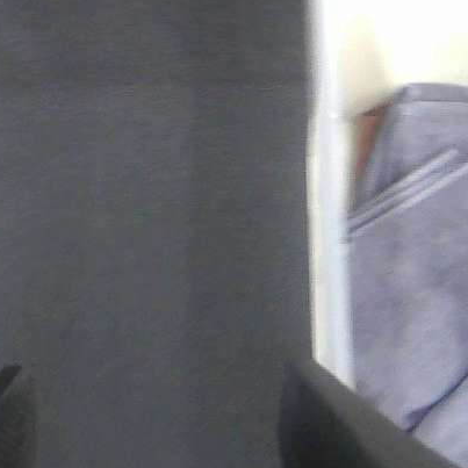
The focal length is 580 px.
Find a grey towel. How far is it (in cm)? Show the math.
Location: (437, 257)
Endpoints: (436, 157), (436, 402)
Size in the image = 402 - 157 = 245 px
True size ~ 16.3 cm
Depth = focal length * true size / size in the image = 580 * 16.3 / 245 = 38.6 cm
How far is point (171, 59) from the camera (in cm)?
46.1
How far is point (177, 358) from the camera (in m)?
0.42
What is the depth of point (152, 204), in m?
0.44
